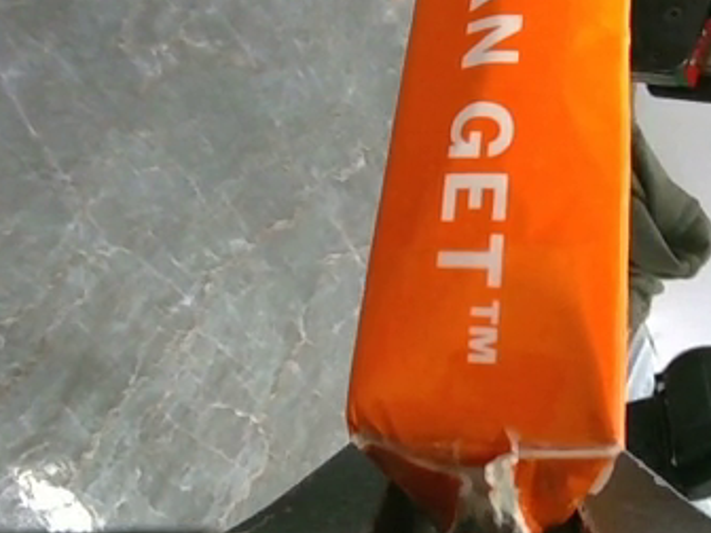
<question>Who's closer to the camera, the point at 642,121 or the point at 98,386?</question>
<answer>the point at 98,386</answer>
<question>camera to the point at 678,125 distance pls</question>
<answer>752 mm</answer>
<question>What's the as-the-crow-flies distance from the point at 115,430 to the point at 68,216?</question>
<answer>73 mm</answer>
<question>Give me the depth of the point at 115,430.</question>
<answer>282 mm</answer>
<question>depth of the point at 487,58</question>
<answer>79 mm</answer>
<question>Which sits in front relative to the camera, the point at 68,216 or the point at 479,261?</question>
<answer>the point at 479,261</answer>
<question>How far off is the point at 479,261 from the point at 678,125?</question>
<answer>754 mm</answer>
